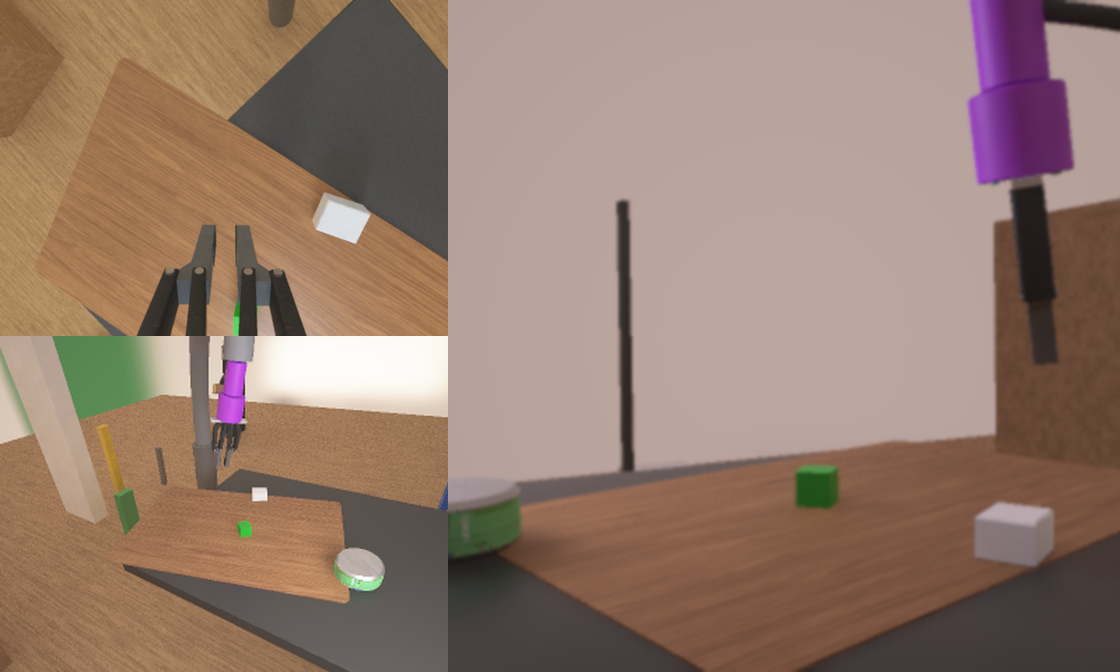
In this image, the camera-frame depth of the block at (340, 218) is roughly 24 cm.
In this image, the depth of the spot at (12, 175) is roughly 141 cm.
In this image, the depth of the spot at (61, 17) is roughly 113 cm.
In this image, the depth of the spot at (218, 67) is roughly 105 cm.
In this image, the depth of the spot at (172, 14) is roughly 104 cm.
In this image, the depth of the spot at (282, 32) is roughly 97 cm.
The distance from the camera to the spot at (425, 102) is 23 cm.
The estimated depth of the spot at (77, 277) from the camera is 36 cm.
